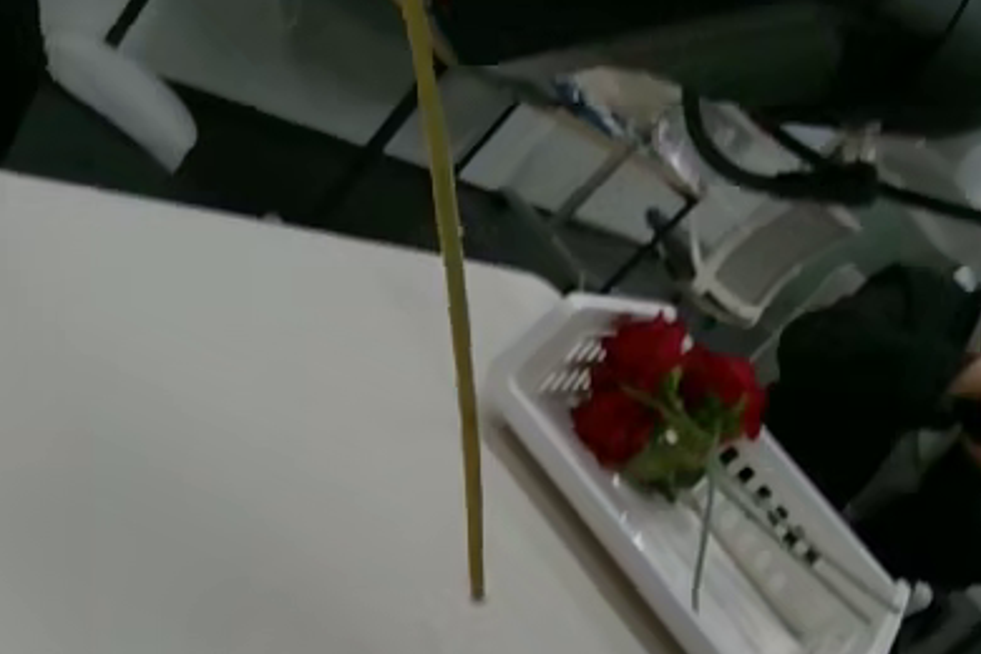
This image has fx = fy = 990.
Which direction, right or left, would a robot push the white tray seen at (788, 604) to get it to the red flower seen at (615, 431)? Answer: Left.
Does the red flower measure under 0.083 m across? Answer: Yep.
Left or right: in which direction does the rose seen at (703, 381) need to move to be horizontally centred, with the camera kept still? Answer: Left.
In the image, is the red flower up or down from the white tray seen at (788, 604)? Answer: Up.
